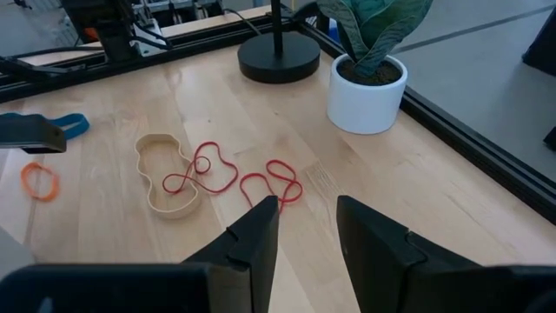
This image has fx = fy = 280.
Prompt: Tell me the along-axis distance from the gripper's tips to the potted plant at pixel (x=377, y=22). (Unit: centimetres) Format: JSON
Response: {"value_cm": 23.0}

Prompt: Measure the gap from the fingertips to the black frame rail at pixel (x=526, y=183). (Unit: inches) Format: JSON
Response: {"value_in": 12.2}

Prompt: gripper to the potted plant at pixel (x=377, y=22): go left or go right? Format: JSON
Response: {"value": "right"}

